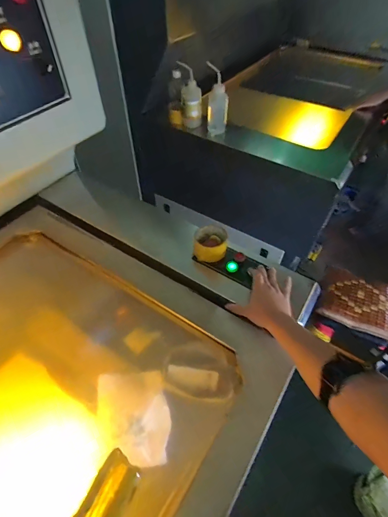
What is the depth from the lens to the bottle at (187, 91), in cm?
113.0
